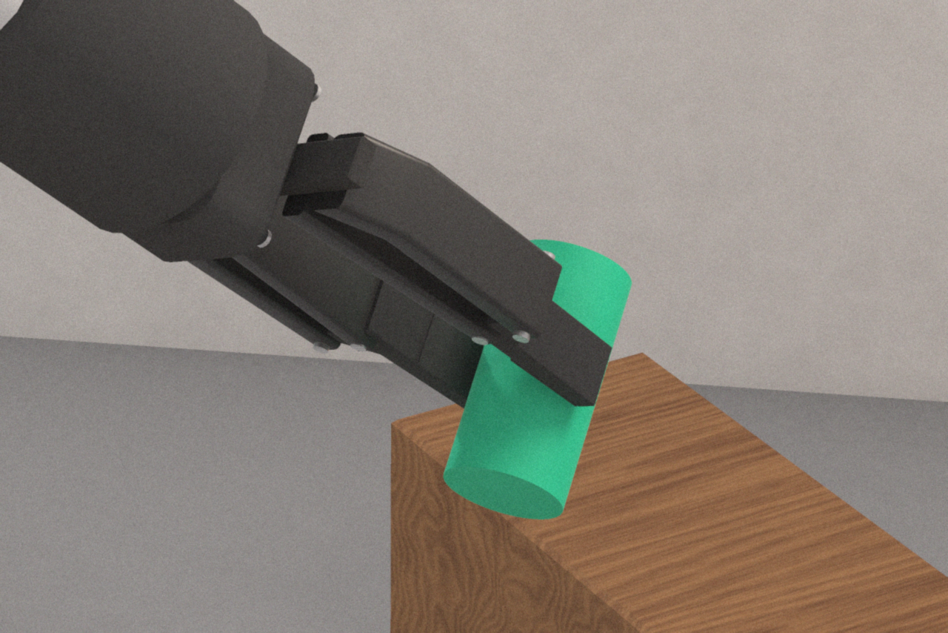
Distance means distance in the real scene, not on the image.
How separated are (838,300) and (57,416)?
0.663 meters

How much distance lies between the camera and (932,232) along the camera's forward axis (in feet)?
10.654

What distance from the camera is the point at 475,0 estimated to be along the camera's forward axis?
10.515 ft

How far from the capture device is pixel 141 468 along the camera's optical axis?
319.9 cm

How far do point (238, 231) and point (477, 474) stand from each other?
123 mm

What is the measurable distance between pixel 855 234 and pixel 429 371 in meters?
2.193

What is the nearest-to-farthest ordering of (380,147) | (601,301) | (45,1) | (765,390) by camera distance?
(45,1) < (380,147) < (601,301) < (765,390)

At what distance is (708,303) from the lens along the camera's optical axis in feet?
10.838

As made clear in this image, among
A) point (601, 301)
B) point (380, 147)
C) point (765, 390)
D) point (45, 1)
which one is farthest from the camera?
point (765, 390)

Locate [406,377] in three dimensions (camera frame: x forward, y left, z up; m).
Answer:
(3.345, 0.058, -0.052)

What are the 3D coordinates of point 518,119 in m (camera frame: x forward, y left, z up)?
(3.249, -0.037, 0.164)

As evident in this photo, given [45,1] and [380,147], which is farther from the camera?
[380,147]

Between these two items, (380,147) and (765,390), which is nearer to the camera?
(380,147)

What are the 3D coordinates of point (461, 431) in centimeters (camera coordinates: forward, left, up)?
(108.3, 0.3, -3.2)

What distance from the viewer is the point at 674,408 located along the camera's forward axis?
9.190 ft

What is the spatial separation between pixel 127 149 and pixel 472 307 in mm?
123

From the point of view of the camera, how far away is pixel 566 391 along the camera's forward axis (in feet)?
3.521

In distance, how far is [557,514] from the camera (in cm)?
108.8

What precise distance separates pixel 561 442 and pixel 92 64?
201 millimetres

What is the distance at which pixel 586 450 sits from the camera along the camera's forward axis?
2744 millimetres

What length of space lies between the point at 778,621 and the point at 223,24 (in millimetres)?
1612

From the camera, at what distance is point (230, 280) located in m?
1.065
